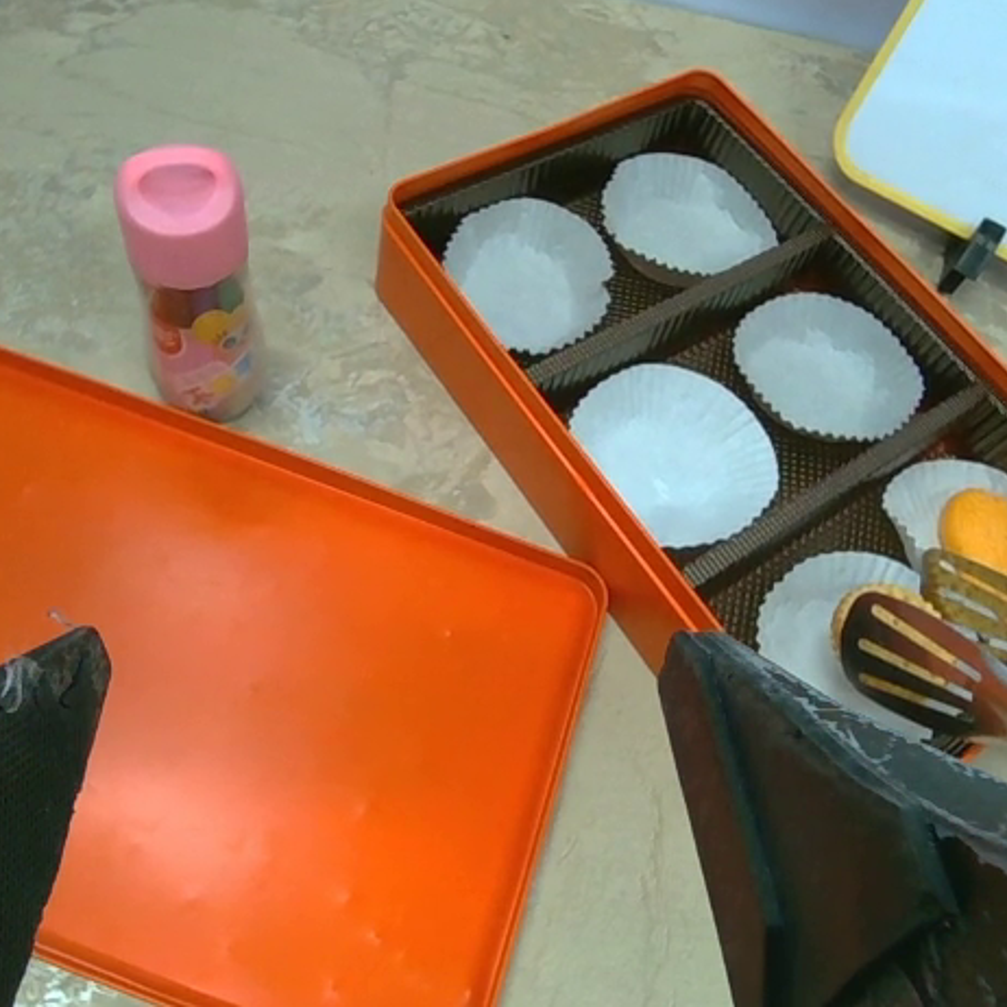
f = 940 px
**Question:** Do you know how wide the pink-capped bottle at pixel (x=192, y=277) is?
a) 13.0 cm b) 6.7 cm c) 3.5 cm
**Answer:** c)

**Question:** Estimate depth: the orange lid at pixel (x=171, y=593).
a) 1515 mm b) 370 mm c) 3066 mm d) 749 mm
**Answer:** b)

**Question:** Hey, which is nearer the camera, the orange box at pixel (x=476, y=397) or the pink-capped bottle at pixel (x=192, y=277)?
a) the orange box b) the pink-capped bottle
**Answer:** b)

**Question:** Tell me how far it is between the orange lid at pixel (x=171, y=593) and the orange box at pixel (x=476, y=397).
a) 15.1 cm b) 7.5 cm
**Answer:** a)

